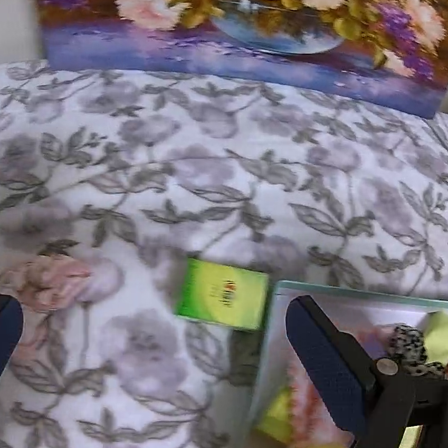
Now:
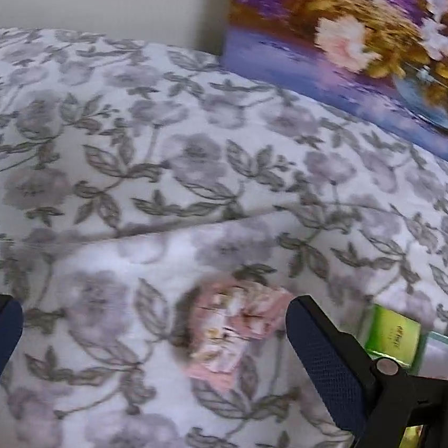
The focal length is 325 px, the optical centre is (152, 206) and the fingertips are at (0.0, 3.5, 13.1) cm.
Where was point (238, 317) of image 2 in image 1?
[28, 290]
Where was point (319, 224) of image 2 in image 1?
[124, 188]
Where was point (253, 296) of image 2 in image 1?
[35, 268]
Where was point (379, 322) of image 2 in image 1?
[194, 280]
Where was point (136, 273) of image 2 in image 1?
out of view
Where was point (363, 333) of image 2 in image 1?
[179, 295]
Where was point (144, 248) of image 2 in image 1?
out of view
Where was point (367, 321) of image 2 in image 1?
[184, 280]
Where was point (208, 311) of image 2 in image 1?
[3, 287]
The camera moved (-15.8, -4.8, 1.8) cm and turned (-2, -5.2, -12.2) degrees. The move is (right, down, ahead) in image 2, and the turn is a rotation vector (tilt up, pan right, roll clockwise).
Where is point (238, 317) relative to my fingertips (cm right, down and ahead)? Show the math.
In image 1: (28, 290)
Lens distortion: too large to triangulate
Depth: about 23.5 cm
Right of the camera: about 6.7 cm
Down from the camera: about 8.6 cm
Offset = (right, down, depth) - fingertips = (6.7, 8.6, 23.5) - (0.0, 3.5, 13.1) = (6.7, 5.1, 10.4) cm
Between the fingers? no
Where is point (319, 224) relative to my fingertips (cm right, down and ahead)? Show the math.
In image 1: (124, 188)
Lens distortion: too large to triangulate
Depth: about 28.9 cm
Right of the camera: about 16.4 cm
Down from the camera: about 1.7 cm
Offset = (right, down, depth) - fingertips = (16.4, 1.7, 28.9) - (0.0, 3.5, 13.1) = (16.4, -1.8, 15.8) cm
Between the fingers? no
